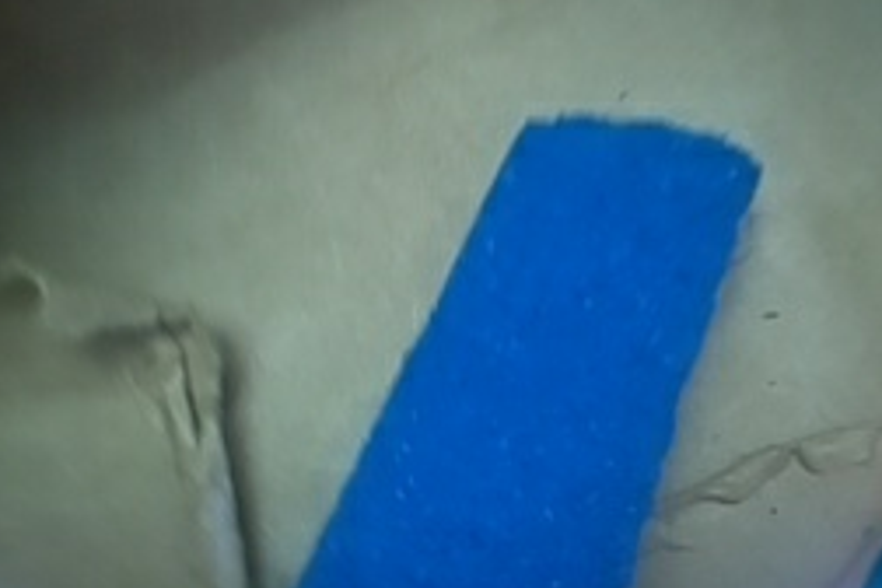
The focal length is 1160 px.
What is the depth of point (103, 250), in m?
0.14
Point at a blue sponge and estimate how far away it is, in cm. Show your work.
Position in the image: (463, 582)
Edges: (388, 408), (649, 508)
Apparent span = √((649 − 388)² + (508 − 408)²) = 280 px
Actual span ≈ 2.7 cm
Distance = focal length × actual span / apparent span = 1160 × 2.7 / 280 = 11.2 cm
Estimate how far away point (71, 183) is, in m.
0.14
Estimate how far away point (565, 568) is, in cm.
10.7
